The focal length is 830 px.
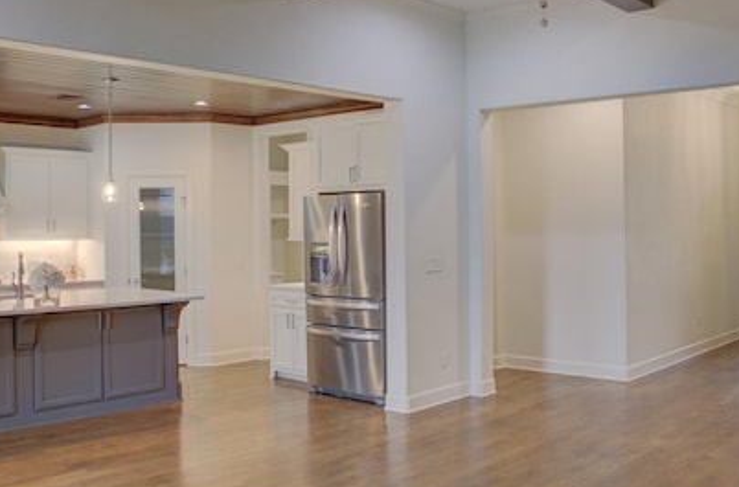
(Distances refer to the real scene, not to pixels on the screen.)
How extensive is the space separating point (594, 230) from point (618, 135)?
0.88 meters

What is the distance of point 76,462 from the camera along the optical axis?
500cm

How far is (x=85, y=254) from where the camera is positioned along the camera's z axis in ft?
30.6

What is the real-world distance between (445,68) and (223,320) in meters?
3.75

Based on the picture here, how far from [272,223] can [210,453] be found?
4103 mm

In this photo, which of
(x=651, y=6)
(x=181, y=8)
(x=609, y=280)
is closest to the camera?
(x=181, y=8)

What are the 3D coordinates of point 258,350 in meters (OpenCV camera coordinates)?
(-1.21, 1.16, 8.99)

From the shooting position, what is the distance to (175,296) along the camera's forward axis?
6549 mm

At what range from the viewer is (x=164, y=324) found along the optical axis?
21.7 feet

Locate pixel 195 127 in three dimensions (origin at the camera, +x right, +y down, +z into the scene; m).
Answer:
(-1.83, -1.22, 8.61)

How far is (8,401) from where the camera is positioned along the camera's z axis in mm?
5737

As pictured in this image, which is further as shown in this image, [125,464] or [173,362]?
[173,362]

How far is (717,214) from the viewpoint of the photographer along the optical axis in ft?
30.7

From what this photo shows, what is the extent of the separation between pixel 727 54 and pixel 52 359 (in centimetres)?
514

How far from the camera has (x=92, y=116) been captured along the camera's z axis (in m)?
8.95

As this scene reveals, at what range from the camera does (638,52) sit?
587 centimetres

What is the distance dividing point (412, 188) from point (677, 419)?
8.16 ft

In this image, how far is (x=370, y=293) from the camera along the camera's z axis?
651 centimetres

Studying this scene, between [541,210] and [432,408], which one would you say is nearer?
[432,408]

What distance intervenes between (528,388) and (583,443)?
5.73 ft

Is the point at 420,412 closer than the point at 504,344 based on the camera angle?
Yes

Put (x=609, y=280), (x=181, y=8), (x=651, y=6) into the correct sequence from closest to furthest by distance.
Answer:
1. (x=181, y=8)
2. (x=651, y=6)
3. (x=609, y=280)

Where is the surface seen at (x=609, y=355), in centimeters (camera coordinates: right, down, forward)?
(212, 99, 747)
